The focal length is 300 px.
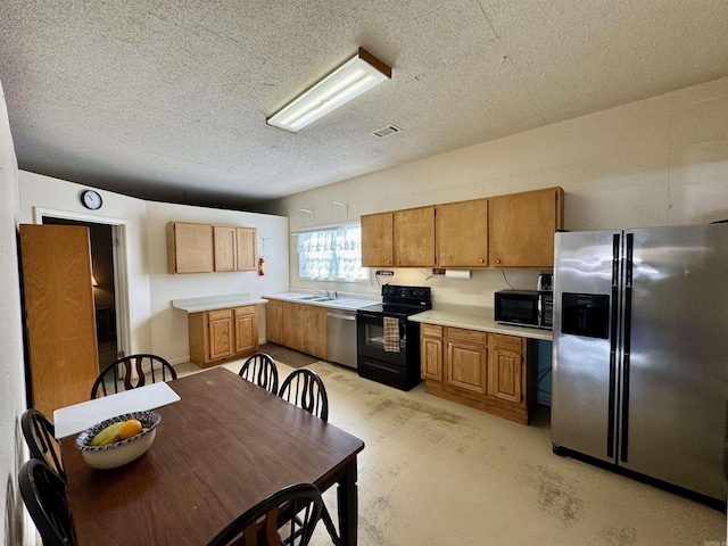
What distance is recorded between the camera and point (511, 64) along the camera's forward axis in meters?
1.94

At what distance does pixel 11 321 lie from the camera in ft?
5.25

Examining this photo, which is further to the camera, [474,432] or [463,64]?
[474,432]

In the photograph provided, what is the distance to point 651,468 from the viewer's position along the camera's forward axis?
78.9 inches

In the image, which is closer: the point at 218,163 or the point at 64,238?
the point at 64,238

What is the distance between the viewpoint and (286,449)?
50.9 inches

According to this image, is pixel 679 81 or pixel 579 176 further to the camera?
pixel 579 176

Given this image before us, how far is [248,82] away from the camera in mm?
2039

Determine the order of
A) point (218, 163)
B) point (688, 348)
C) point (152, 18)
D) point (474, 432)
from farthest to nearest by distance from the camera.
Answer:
point (218, 163)
point (474, 432)
point (688, 348)
point (152, 18)

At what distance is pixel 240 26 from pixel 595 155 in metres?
2.97

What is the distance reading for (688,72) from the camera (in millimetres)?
2066

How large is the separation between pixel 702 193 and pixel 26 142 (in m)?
5.94

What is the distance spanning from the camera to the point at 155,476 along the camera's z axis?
115 centimetres

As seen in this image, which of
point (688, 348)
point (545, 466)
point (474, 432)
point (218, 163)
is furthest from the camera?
point (218, 163)

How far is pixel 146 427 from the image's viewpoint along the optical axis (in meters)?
1.33

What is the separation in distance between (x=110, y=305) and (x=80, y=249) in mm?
4824

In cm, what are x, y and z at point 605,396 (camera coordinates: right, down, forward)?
(175, 89, 215)

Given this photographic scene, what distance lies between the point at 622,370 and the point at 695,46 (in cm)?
208

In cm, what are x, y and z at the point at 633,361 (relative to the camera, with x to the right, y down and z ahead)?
(185, 61, 205)

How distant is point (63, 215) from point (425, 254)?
160 inches

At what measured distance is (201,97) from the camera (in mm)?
2199

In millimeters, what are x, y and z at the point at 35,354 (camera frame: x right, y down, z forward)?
(-2633, 652, 2385)

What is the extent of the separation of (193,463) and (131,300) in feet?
12.5
